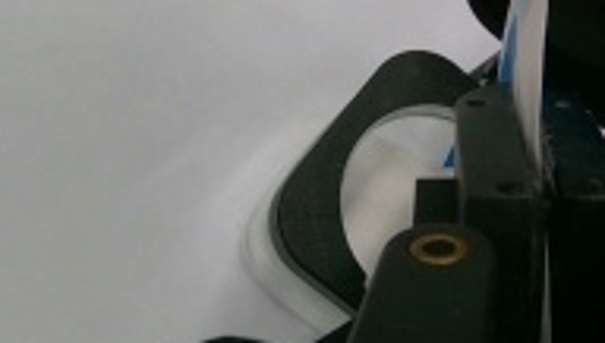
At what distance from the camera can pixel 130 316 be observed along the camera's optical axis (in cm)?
24.3

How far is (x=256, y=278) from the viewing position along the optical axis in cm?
25.3

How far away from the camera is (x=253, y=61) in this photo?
10.62 inches

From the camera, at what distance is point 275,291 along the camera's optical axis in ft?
0.83

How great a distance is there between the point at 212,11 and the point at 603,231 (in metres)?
0.21

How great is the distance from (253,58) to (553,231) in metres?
0.20

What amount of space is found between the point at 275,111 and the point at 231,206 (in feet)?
0.13

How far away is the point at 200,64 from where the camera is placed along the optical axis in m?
0.27

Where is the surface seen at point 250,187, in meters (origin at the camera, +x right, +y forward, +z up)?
(-0.018, 0.260, -0.005)

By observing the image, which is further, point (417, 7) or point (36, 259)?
point (417, 7)

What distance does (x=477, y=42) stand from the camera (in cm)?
29.2

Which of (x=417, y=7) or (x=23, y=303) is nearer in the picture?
(x=23, y=303)

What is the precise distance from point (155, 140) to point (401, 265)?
194 mm

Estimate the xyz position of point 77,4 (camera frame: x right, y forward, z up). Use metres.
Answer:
(-0.078, 0.261, 0.060)

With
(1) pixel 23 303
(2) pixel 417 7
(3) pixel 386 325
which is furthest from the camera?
(2) pixel 417 7

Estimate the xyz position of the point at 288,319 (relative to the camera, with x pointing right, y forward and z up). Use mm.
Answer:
(-4, 252, -52)

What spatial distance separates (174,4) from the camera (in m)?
0.27

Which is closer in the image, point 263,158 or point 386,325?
point 386,325

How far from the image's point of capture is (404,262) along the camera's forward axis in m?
0.07

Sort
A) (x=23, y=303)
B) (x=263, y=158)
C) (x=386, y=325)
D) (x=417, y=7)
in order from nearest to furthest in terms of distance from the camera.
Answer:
(x=386, y=325) < (x=23, y=303) < (x=263, y=158) < (x=417, y=7)

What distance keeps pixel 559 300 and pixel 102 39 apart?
0.21m

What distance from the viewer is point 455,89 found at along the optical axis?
0.634 feet
